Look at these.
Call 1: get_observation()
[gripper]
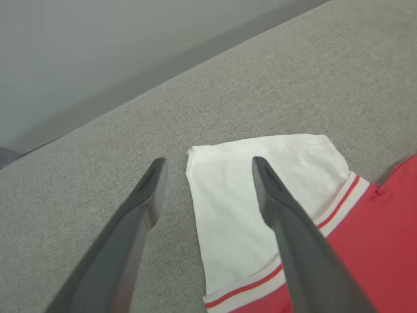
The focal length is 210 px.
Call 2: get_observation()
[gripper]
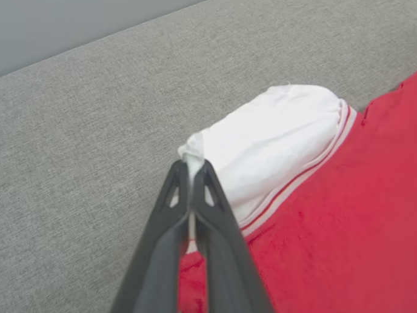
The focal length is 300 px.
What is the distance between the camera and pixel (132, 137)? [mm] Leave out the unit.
208
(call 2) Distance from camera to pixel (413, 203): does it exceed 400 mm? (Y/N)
N
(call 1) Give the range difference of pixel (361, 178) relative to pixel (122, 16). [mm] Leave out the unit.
-133
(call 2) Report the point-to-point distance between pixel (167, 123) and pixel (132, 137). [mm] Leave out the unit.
28
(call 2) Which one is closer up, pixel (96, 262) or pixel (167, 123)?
pixel (96, 262)
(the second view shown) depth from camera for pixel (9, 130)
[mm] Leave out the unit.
199
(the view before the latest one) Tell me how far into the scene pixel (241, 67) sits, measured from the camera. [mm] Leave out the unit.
217
